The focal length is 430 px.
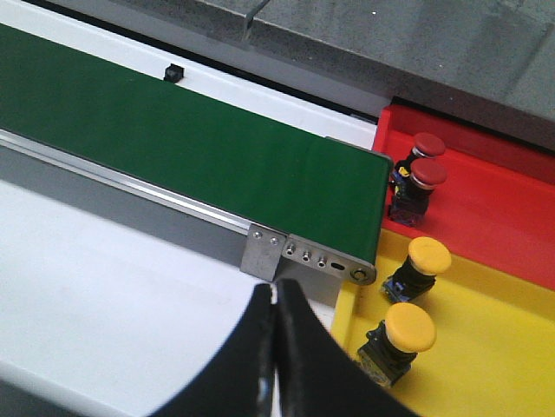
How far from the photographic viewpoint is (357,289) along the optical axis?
1.261ft

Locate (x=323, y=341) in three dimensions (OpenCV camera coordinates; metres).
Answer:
(0.009, 0.027, 0.082)

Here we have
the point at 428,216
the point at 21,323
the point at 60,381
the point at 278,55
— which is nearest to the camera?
the point at 60,381

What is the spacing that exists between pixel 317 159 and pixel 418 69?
0.24m

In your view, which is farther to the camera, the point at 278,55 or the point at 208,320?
the point at 278,55

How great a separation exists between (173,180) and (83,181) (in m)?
0.12

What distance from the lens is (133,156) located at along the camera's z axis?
0.39m

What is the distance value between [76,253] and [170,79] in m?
0.31

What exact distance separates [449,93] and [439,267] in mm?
293

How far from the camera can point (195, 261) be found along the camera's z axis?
0.41 meters

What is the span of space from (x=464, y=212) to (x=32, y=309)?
18.51 inches

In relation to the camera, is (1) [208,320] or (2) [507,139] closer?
(1) [208,320]

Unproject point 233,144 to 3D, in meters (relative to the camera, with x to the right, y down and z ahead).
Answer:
(-0.041, -0.054, 0.427)

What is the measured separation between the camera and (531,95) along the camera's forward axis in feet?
1.91

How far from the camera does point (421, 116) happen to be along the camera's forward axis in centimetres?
60.1

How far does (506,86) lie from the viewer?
0.59 metres

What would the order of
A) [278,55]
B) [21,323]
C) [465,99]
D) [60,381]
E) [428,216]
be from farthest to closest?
[278,55]
[465,99]
[428,216]
[21,323]
[60,381]

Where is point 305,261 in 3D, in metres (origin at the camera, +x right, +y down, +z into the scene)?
(0.026, 0.053, 0.361)

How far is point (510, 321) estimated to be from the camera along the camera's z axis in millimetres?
425

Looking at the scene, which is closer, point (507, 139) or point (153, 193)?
point (153, 193)

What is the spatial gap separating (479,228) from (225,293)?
1.045ft

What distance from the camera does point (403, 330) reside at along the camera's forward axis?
306 millimetres

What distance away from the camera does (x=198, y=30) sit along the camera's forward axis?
0.62 metres
